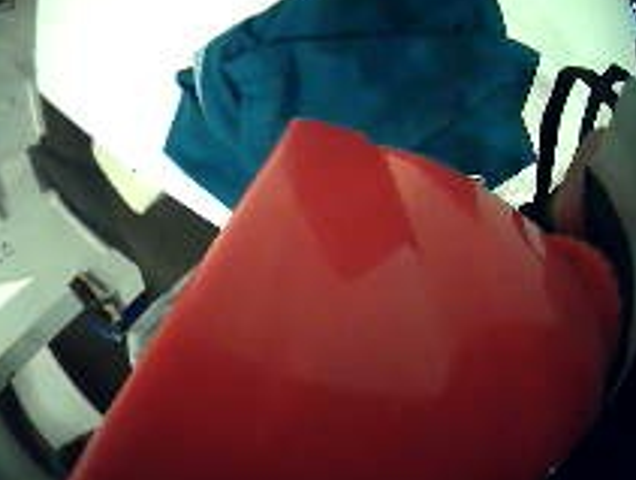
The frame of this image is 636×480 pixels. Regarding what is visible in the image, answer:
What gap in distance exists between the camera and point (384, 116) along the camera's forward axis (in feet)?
0.543

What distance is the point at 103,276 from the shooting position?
75.97 inches

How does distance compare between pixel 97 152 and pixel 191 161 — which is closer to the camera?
pixel 191 161

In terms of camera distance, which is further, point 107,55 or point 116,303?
point 116,303

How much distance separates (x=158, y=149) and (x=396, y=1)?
1.153 ft

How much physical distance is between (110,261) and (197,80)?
290.0cm

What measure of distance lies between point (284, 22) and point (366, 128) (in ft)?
0.356

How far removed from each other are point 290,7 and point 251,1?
6.2 cm

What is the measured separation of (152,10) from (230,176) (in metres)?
0.243

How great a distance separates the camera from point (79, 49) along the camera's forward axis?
173 mm

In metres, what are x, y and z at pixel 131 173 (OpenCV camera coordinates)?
(-0.803, -0.248, 0.778)

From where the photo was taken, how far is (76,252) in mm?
1817

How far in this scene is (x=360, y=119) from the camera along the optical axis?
0.168m

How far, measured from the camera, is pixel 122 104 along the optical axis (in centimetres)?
23.6

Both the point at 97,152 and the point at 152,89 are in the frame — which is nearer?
the point at 152,89

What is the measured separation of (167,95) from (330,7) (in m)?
0.232

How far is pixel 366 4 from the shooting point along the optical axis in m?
0.111

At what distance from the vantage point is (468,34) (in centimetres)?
11.6

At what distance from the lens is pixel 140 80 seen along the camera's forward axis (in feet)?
0.678

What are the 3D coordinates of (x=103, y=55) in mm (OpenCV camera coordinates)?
(-326, -265, 183)

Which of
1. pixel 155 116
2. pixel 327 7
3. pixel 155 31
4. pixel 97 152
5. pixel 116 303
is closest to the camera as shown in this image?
pixel 327 7

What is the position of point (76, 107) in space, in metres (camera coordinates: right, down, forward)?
(-0.484, -0.238, 0.256)

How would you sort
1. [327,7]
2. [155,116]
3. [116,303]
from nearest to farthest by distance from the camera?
[327,7], [155,116], [116,303]
